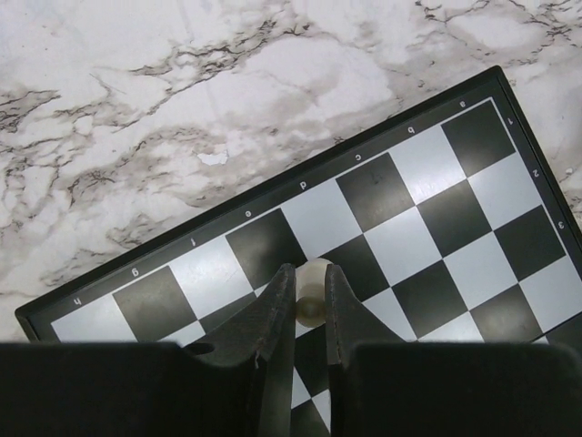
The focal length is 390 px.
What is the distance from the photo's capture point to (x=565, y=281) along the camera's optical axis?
0.657 ft

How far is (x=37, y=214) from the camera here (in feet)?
0.737

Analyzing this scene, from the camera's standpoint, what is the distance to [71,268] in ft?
0.735

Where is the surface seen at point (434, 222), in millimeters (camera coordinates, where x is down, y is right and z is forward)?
(2, 76, 202)

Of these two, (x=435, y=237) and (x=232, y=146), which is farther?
(x=232, y=146)

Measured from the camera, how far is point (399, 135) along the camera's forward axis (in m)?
0.203

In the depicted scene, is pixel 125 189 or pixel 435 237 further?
pixel 125 189

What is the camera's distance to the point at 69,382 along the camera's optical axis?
0.110 feet

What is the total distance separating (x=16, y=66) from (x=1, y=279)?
11.4 cm

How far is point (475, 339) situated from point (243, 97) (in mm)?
182

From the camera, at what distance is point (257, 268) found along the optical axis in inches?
8.03

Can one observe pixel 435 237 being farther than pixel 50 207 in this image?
No

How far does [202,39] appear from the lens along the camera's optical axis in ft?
0.733

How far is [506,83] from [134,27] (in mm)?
205

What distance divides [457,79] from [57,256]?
9.57 inches

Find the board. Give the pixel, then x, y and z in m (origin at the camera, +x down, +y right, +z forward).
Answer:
(437, 218), at (0.000, 0.078, 0.202)

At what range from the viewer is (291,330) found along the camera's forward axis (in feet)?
0.325

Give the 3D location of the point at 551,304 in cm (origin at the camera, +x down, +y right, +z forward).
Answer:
(4.7, 14.2, 20.0)
